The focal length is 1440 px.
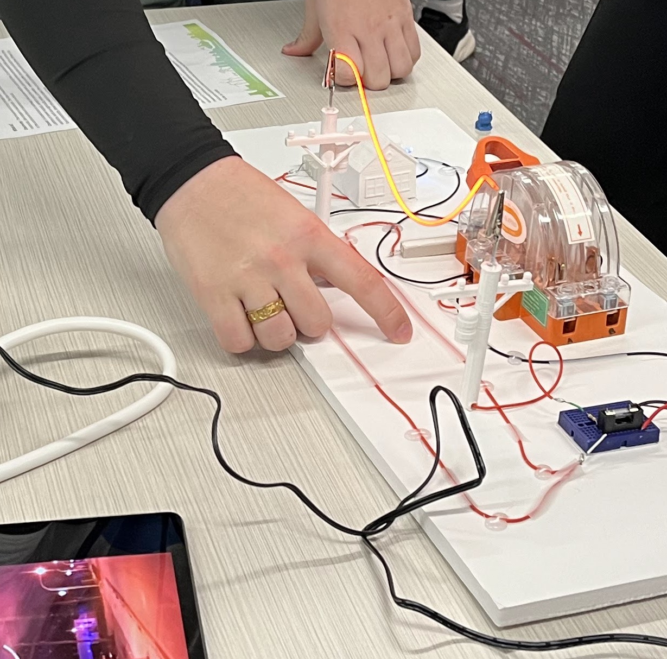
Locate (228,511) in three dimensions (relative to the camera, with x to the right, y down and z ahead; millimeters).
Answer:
(-55, 97, 799)

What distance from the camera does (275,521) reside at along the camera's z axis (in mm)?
792

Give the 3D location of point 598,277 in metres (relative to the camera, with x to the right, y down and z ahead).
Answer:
(0.17, -0.03, 0.93)

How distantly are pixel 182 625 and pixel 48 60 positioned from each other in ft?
1.48

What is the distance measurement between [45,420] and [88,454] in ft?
0.14

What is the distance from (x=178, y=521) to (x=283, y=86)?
0.62m

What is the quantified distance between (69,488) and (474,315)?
9.8 inches

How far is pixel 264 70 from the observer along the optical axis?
1338 millimetres

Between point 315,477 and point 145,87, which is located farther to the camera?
point 145,87

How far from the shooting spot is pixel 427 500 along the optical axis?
2.55 ft

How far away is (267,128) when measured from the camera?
122cm

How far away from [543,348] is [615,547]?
0.20 m

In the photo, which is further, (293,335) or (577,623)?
(293,335)

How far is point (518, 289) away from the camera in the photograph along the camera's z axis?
94cm

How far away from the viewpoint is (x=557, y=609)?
0.72 m

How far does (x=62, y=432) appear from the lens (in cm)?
86

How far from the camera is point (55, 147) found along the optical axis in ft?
3.95

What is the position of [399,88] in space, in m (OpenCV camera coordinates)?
(0.06, -0.22, 1.30)

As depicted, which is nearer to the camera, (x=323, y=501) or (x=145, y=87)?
(x=323, y=501)

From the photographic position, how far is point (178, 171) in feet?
3.12

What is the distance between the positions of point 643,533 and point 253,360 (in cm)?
29
